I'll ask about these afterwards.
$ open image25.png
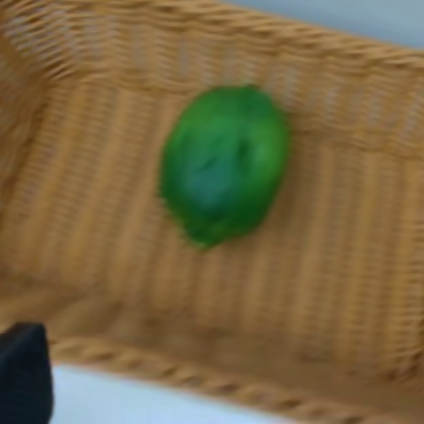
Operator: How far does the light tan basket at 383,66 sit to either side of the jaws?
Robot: Right 7.1 cm
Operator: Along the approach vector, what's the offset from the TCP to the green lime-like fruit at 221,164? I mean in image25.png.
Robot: 14.9 cm
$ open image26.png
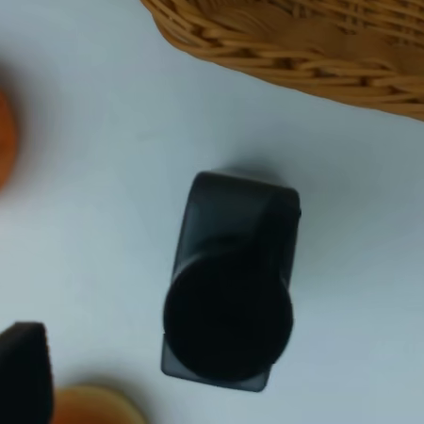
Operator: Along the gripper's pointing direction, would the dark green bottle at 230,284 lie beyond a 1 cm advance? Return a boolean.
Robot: True
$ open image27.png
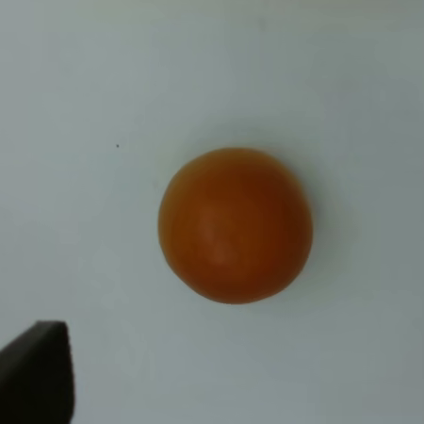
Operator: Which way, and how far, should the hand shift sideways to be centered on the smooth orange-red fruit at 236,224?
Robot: Left 0.6 cm
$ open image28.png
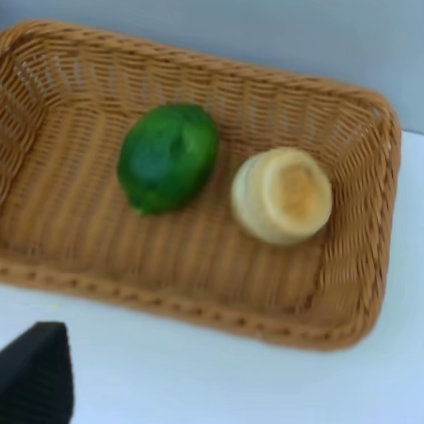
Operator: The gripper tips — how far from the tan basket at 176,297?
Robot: 22.5 cm
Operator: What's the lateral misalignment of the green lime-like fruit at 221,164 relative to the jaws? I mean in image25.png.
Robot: Left 1.3 cm
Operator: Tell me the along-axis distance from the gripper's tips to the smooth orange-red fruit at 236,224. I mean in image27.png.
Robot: 10.5 cm
